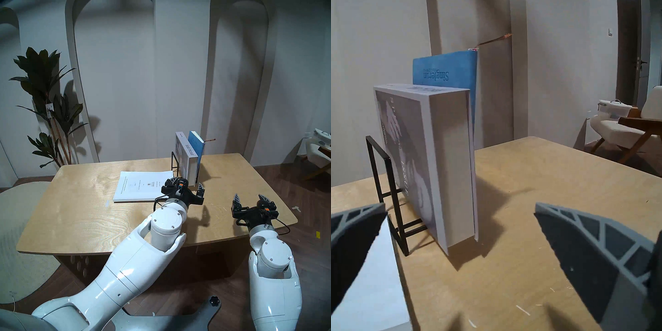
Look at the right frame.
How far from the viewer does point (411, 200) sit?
327 mm

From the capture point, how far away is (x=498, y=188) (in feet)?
1.447

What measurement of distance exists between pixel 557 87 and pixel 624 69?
5.838 ft

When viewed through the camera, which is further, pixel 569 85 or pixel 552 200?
pixel 569 85

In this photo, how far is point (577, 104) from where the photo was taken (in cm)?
220.1

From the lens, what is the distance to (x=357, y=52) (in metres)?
0.986

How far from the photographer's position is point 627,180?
45.8 cm

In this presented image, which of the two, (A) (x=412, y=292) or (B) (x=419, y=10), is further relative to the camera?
(B) (x=419, y=10)

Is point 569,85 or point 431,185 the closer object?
point 431,185

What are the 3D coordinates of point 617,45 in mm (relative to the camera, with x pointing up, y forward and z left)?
(1557, 2771, -1638)

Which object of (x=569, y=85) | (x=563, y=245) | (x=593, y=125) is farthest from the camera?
(x=593, y=125)

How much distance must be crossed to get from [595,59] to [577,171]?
260.6cm

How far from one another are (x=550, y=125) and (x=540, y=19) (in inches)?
35.16

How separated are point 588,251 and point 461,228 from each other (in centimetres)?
18.2

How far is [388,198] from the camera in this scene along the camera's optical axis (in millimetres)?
405

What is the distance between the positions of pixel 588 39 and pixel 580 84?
444 mm

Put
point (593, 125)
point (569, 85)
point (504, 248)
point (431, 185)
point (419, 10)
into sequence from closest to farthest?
point (431, 185)
point (504, 248)
point (419, 10)
point (569, 85)
point (593, 125)

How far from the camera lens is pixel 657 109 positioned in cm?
206.7

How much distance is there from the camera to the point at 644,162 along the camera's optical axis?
2372mm

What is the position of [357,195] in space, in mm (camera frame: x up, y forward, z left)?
(-64, 411, 276)

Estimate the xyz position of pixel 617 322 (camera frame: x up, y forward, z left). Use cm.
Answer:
(-5.0, 6.6, -3.9)

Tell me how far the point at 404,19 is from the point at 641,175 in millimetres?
1297

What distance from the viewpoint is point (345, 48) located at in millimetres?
943
